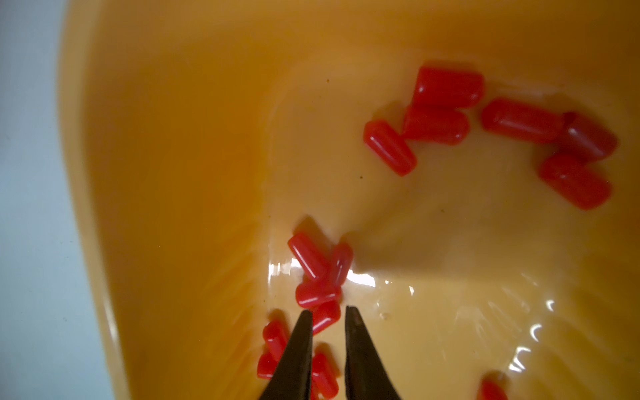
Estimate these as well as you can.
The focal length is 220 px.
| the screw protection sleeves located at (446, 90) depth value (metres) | 0.08 |
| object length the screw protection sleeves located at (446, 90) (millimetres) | 24 |
